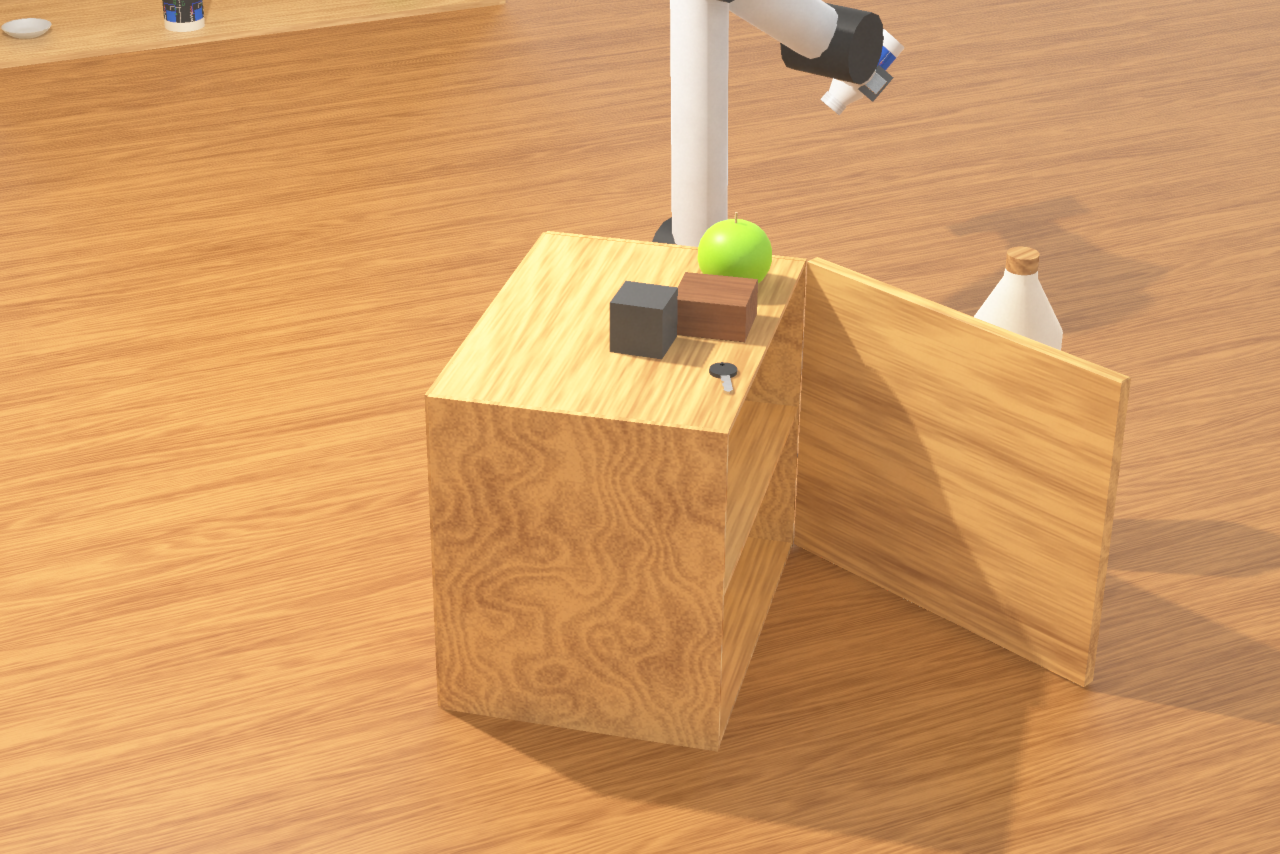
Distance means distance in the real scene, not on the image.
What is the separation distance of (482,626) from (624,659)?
0.126 m

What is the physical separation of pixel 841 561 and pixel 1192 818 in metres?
0.461

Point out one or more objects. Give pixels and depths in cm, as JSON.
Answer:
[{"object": "cube", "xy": [643, 319], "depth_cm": 186.4}]

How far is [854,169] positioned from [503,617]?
4.486 feet

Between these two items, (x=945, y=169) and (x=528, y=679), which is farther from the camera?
(x=945, y=169)

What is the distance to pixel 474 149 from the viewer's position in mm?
3148

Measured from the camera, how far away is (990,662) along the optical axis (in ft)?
6.656

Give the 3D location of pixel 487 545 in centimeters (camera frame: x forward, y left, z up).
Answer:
(186.6, 12.8, -9.9)

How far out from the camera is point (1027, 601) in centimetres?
200.4

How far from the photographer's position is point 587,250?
207.5cm

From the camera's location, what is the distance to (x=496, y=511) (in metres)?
1.848

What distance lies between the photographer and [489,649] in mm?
1916

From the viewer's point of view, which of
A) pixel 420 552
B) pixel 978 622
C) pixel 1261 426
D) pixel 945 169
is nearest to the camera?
pixel 978 622

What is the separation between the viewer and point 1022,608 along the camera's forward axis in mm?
2012

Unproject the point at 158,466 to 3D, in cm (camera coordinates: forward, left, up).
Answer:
(233.7, 50.5, -4.1)

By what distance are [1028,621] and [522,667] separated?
46.3 centimetres

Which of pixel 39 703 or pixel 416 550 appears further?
pixel 416 550

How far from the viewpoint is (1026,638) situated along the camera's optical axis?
2.020 meters
